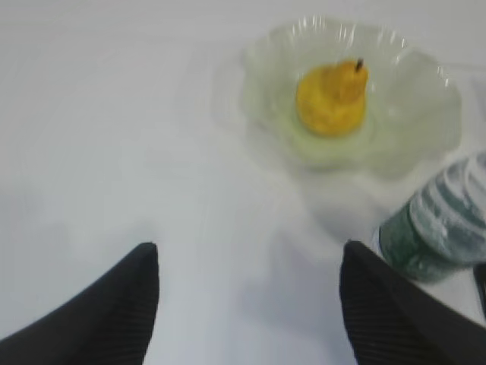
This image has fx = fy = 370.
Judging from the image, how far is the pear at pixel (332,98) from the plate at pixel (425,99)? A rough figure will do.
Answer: 11 cm
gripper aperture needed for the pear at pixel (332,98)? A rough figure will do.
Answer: 7 cm
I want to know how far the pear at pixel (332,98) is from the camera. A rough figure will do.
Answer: 34 cm
